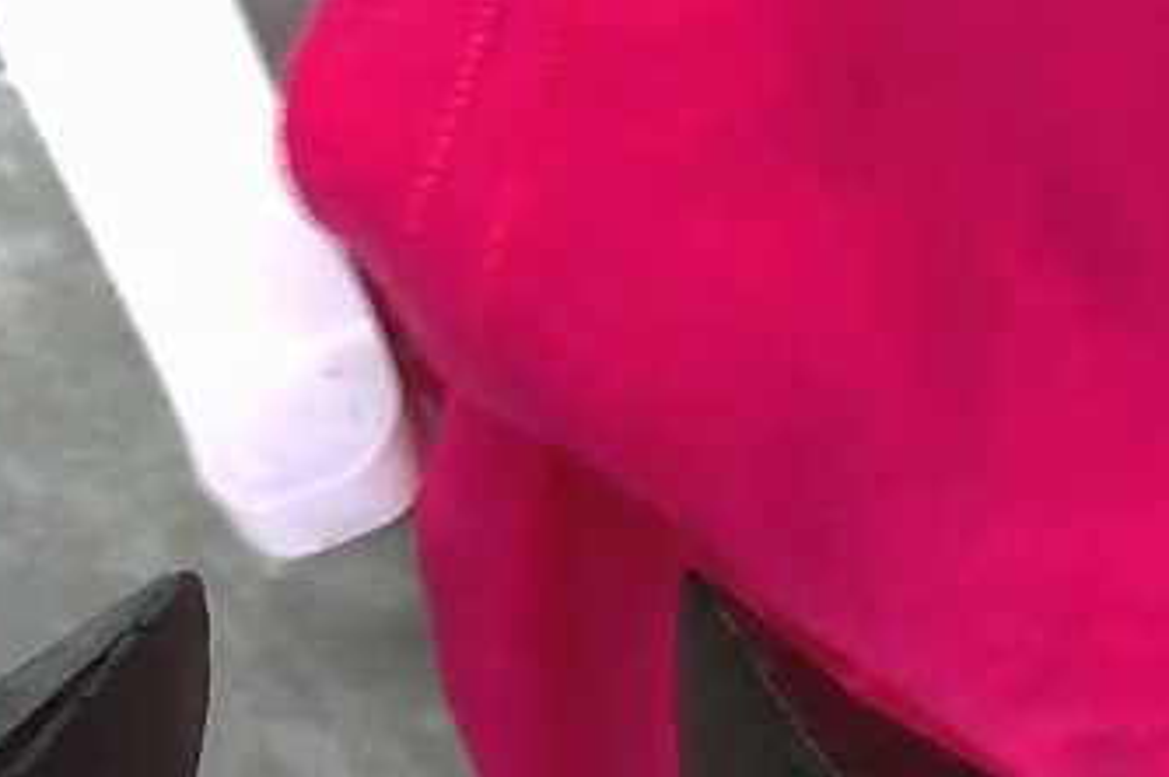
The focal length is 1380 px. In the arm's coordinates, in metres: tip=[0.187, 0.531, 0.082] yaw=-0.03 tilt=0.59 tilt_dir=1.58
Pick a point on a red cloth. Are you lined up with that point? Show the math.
Red cloth: at (932, 85)
Where the gripper would land: (449, 515)
Error right in the image ≈ 0.049 m
Error up in the image ≈ 0.056 m
Image right, in the arm's axes = (cos(yaw), sin(yaw)) = (cos(-0.03), sin(-0.03)) = (1.000, -0.030)
Image up, in the arm's axes = (-sin(yaw), cos(yaw)) = (0.030, 1.000)
Move = error right · image right + error up · image up = 0.049 · (1.000, -0.030) + 0.056 · (0.030, 1.000) = (0.051, 0.055) m
New position = tip + move = (0.187, 0.531) + (0.051, 0.055) = (0.238, 0.586) m
Length of the move = √(0.051² + 0.055²) = 0.075 m
Lined up (within 0.02 m)? 0.075 ≥ 0.02, so no
